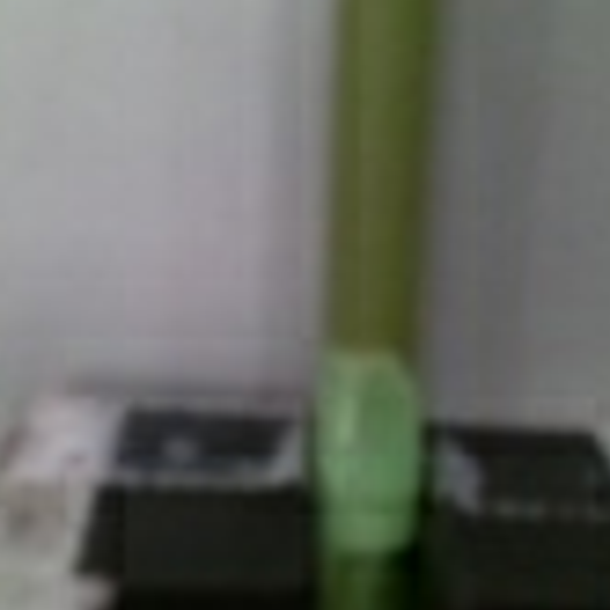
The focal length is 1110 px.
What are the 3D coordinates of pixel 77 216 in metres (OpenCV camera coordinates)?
(-0.020, -0.008, 0.096)

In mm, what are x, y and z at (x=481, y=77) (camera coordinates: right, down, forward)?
(15, -19, 96)

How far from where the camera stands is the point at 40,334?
97mm

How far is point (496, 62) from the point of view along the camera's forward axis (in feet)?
0.315

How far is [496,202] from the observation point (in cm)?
9.7

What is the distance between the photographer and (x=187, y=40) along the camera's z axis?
94mm

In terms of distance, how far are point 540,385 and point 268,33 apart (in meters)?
0.039

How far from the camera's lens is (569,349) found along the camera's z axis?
98 millimetres

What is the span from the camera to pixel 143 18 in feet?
0.307

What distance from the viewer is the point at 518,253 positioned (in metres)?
0.098

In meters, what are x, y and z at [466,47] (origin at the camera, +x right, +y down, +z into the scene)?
(0.014, -0.022, 0.096)

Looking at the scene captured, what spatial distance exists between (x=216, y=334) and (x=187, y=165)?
0.58 inches

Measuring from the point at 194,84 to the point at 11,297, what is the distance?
0.96 inches

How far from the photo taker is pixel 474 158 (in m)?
0.097

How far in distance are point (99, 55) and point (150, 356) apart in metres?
0.026

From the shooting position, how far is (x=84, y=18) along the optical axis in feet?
0.307

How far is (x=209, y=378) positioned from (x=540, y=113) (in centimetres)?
3.7
